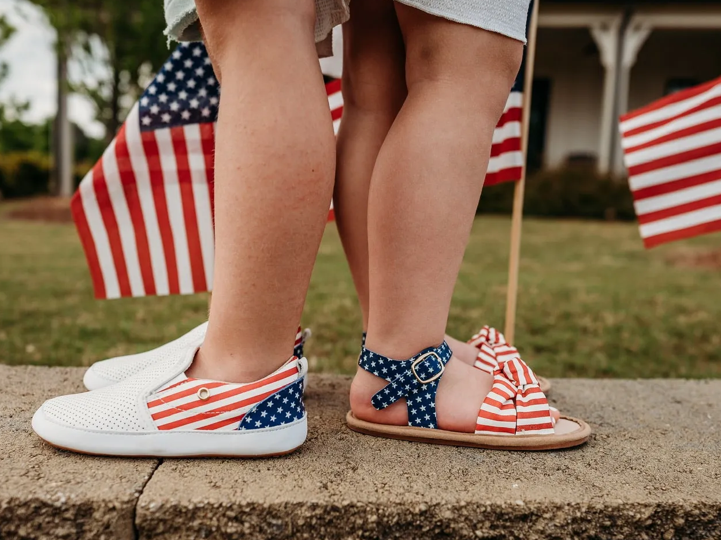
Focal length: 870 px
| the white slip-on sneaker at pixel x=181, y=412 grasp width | 6.5 centimetres. |
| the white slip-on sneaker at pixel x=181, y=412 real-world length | 15.3 centimetres. |
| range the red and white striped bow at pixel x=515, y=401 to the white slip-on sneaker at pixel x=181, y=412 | 20.6 centimetres. |
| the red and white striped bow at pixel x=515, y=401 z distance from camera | 54.4 centimetres. |
